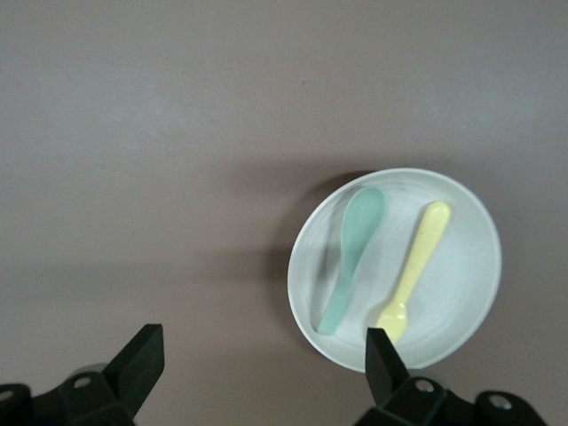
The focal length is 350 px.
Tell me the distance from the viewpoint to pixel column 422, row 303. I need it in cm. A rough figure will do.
About 35 cm
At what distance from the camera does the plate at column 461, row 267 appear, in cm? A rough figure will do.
About 34 cm
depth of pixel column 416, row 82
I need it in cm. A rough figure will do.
About 30 cm
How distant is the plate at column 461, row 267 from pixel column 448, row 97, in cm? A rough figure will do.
About 16 cm
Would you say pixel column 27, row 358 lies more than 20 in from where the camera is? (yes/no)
No
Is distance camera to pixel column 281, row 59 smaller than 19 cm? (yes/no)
No
